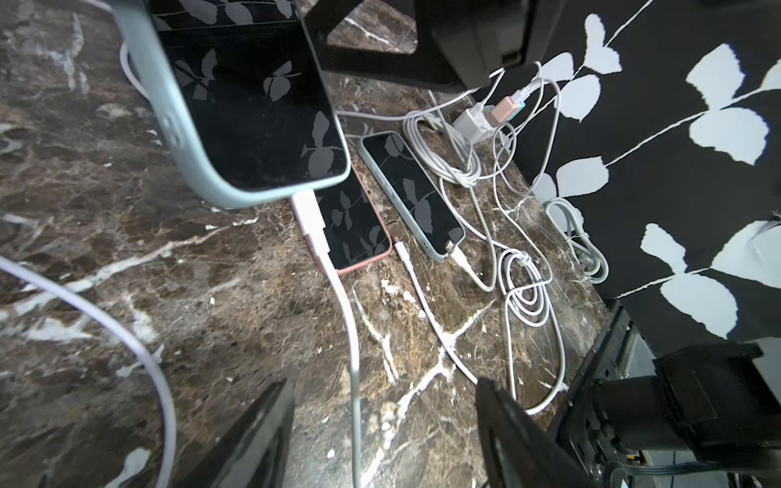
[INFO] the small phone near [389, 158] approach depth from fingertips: 25.1 cm.
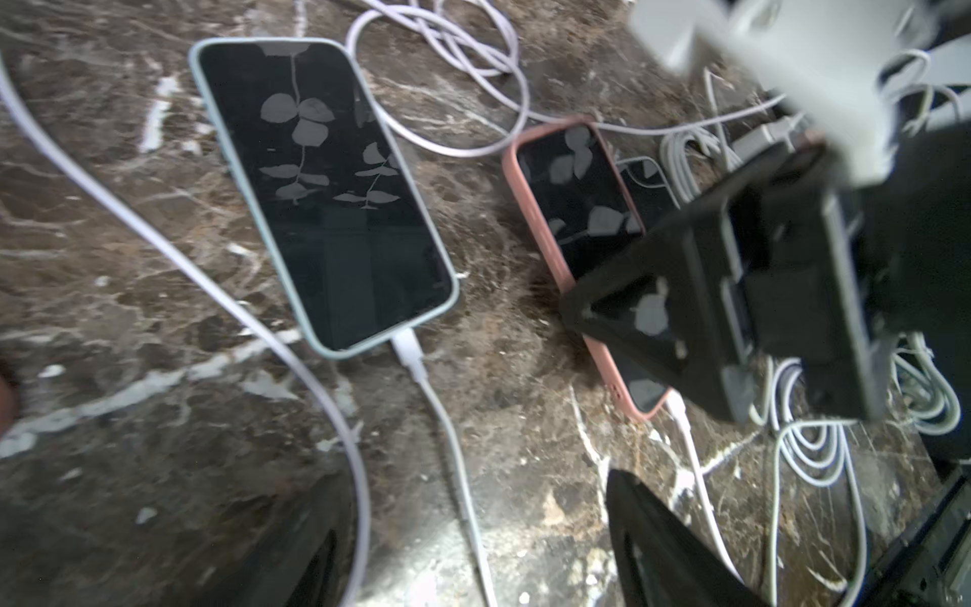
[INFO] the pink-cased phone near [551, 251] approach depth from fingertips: 10.1 cm.
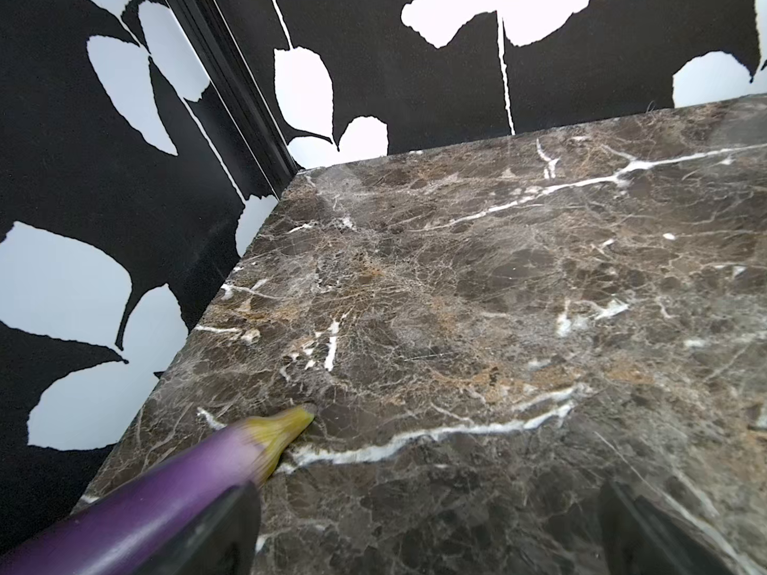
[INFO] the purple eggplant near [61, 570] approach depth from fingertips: 2.0 cm.
